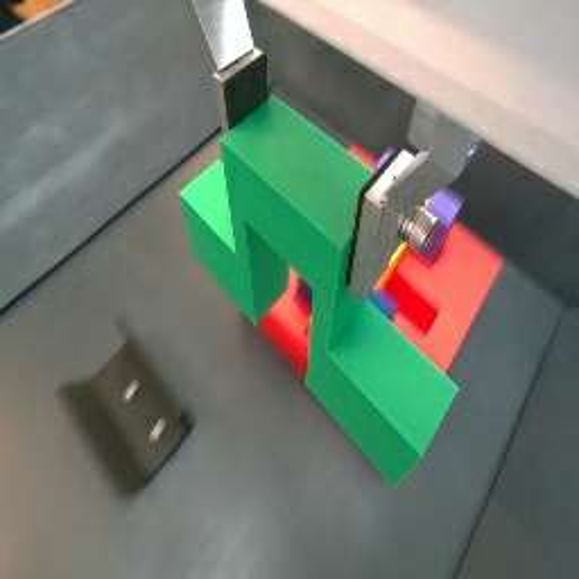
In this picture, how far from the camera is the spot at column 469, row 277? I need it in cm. The camera is 42.0 centimetres from the spot at column 469, row 277.
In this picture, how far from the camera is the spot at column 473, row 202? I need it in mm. Depth: 490 millimetres.
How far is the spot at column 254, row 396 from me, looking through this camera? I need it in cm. It's 41.5 centimetres away.
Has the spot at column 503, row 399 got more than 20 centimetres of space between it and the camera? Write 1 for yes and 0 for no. 1
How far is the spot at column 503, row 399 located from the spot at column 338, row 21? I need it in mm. Straight line: 442 millimetres.
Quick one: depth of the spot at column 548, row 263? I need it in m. Maybe 0.455 metres.
